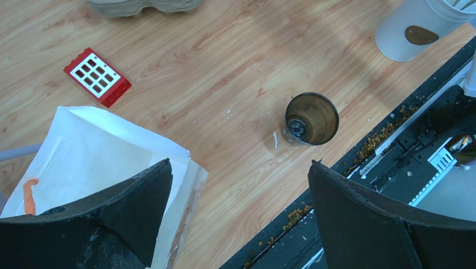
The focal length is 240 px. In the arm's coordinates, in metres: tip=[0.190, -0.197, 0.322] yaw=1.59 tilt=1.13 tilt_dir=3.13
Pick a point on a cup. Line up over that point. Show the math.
Cup: at (311, 117)
Going straight down, the gripper lands at: (230, 185)
Gap right in the picture ≈ 0.150 m
Gap up in the picture ≈ 0.126 m
Picture right, in the arm's axes = (cos(yaw), sin(yaw)) = (cos(1.59), sin(1.59)) = (-0.019, 1.000)
Picture up, in the arm's axes = (-sin(yaw), cos(yaw)) = (-1.000, -0.019)
Move = gap right × picture right + gap up × picture up = 0.150 × (-0.019, 1.000) + 0.126 × (-1.000, -0.019) = (-0.129, 0.148) m
New position = tip + move = (0.190, -0.197) + (-0.129, 0.148) = (0.061, -0.049) m
Distance to move = √((-0.129)² + 0.148²) = 0.196 m
Lined up to begin with (within 0.02 m)? 0.196 ≥ 0.02, so no
